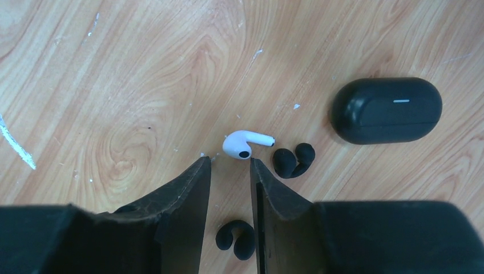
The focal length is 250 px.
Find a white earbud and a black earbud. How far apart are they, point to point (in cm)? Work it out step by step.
White earbud: at (236, 146), depth ~ 14.7 cm
Black earbud: at (285, 162), depth ~ 14.7 cm
Offset in the image plane ~ 3.1 cm
Depth offset = 14.7 - 14.7 = 0.0 cm
Distance = sqrt(offset in the image plane**2 + depth offset**2) = sqrt(3.1**2 + 0.0**2) = 3.1 cm
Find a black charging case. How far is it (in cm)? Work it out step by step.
Pixel: (387, 108)
Opposite edges: (330, 112), (441, 109)
Size in pixels = sqrt((441 - 330)**2 + (112 - 109)**2) = 111 px
True size ~ 6.4 cm
Distance from the camera = focal length * true size / size in pixels = 250 * 6.4 / 111 = 14.4 cm
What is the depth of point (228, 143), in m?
0.148
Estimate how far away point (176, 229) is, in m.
0.074
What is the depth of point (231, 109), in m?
0.146
